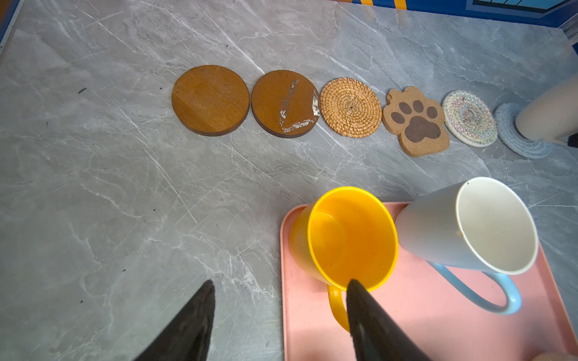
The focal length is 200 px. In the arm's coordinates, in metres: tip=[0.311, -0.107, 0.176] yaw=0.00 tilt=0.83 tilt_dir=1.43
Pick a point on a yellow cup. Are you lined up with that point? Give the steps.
Yellow cup: pixel (344, 235)
Going straight down, the gripper lands at: (260, 270)
Offset right in the picture ≈ 0.104 m
Offset up in the picture ≈ 0.038 m
Picture right, in the arm's axes = (cos(yaw), sin(yaw)) = (cos(0.00), sin(0.00)) = (1.000, 0.000)
Picture up, in the arm's axes = (-sin(yaw), cos(yaw)) = (0.000, 1.000)
Move = offset right × picture right + offset up × picture up = 0.104 × (1.000, 0.000) + 0.038 × (0.000, 1.000) = (0.104, 0.038) m
New position = tip + move = (0.311, -0.107) + (0.104, 0.038) = (0.415, -0.069) m
Distance to move = √(0.104² + 0.038²) = 0.111 m
Lined up (within 0.02 m)? 0.111 ≥ 0.02, so no
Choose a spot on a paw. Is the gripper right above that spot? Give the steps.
Paw: pixel (414, 117)
Going straight down, the gripper lands at: (260, 270)
Offset right in the picture ≈ 0.252 m
Offset up in the picture ≈ 0.219 m
Picture right, in the arm's axes = (cos(yaw), sin(yaw)) = (cos(0.00), sin(0.00)) = (1.000, 0.000)
Picture up, in the arm's axes = (-sin(yaw), cos(yaw)) = (0.000, 1.000)
Move = offset right × picture right + offset up × picture up = 0.252 × (1.000, 0.000) + 0.219 × (0.000, 1.000) = (0.252, 0.219) m
New position = tip + move = (0.311, -0.107) + (0.252, 0.219) = (0.563, 0.112) m
Distance to move = √(0.252² + 0.219²) = 0.334 m
Lined up (within 0.02 m)? 0.334 ≥ 0.02, so no
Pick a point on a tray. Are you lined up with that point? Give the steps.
Tray: pixel (454, 331)
Going straight down, the gripper lands at: (260, 270)
Offset right in the picture ≈ 0.244 m
Offset up in the picture ≈ -0.070 m
Picture right, in the arm's axes = (cos(yaw), sin(yaw)) = (cos(0.00), sin(0.00)) = (1.000, 0.000)
Picture up, in the arm's axes = (-sin(yaw), cos(yaw)) = (0.000, 1.000)
Move = offset right × picture right + offset up × picture up = 0.244 × (1.000, 0.000) + (-0.070) × (0.000, 1.000) = (0.244, -0.070) m
New position = tip + move = (0.311, -0.107) + (0.244, -0.070) = (0.555, -0.177) m
Distance to move = √(0.244² + (-0.070)²) = 0.254 m
Lined up (within 0.02 m)? 0.254 ≥ 0.02, so no
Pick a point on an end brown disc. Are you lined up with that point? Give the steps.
End brown disc: pixel (209, 91)
Going straight down, the gripper lands at: (260, 270)
Offset right in the picture ≈ -0.081 m
Offset up in the picture ≈ 0.230 m
Picture right, in the arm's axes = (cos(yaw), sin(yaw)) = (cos(0.00), sin(0.00)) = (1.000, 0.000)
Picture up, in the arm's axes = (-sin(yaw), cos(yaw)) = (0.000, 1.000)
Move = offset right × picture right + offset up × picture up = -0.081 × (1.000, 0.000) + 0.230 × (0.000, 1.000) = (-0.081, 0.230) m
New position = tip + move = (0.311, -0.107) + (-0.081, 0.230) = (0.230, 0.123) m
Distance to move = √((-0.081)² + 0.230²) = 0.244 m
Lined up (within 0.02 m)? 0.244 ≥ 0.02, so no
